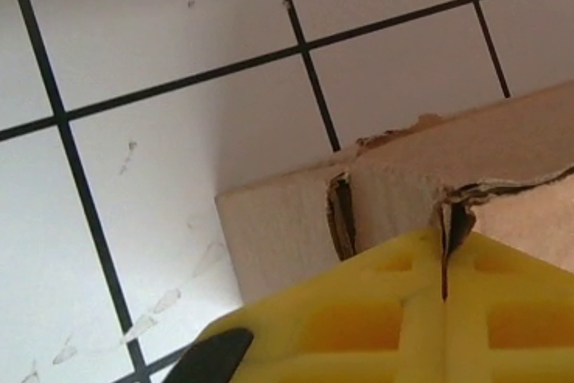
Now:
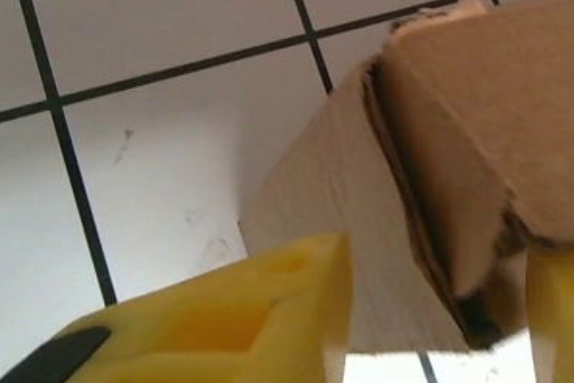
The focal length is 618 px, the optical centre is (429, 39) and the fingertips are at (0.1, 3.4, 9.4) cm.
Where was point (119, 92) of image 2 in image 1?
[121, 106]
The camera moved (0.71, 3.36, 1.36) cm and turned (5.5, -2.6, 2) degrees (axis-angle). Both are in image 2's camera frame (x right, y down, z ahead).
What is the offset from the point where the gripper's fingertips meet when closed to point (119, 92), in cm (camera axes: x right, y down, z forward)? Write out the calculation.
Match in image 1: (121, 106)
Lens distortion: small
Without the rotation = (121, 106) rotated by (-5.5, 2.6, -2) degrees = (154, 175)
Shift in y = 175 − 92 = 83 px
Pixels from centre = 175 − 39 = 136 px
Depth = (focal length × move down − pixels from centre × move ahead) ÷ shift = (618 × 3.36 − 136 × 1.36) ÷ 83 = (2076.48 − 184.96) ÷ 83 = 1891.52 ÷ 83 = 22.8 cm
Right of the camera = (x − centre x) × depth ÷ focal length = (119 − 429) × 22.8 ÷ 618 = -11.4 cm
Down from the camera = (y − centre y) × depth ÷ focal length = (92 − 39) × 22.8 ÷ 618 = 2.0 cm
From the fingertips = (right, down, depth) − fingertips = (-11.4, 2.0, 22.8) − (0.1, 3.4, 9.4) = (-11.5, -1.4, 13.4) cm
Between the fingers? no
